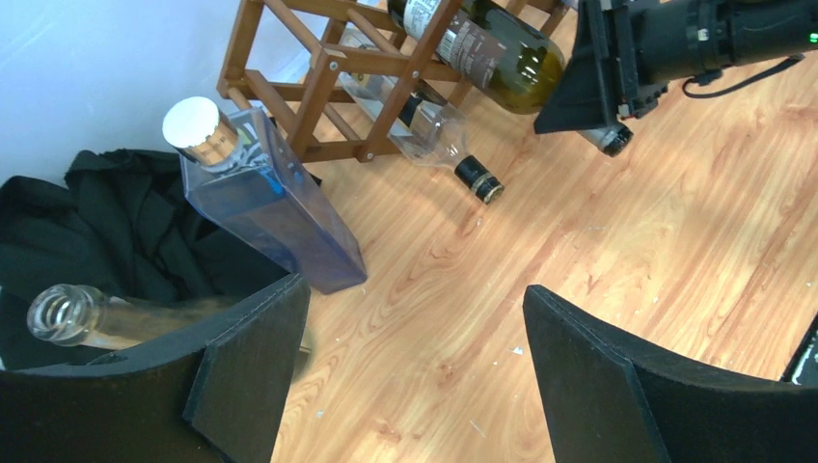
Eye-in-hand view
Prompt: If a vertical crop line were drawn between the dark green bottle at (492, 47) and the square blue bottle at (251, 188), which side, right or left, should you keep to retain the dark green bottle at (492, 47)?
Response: right

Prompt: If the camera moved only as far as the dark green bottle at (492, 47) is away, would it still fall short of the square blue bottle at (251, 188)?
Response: no

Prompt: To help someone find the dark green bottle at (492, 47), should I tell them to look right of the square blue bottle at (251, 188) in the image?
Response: yes

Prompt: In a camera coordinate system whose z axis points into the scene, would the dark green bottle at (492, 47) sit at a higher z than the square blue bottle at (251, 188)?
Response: yes

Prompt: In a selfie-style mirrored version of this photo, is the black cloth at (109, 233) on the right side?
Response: yes

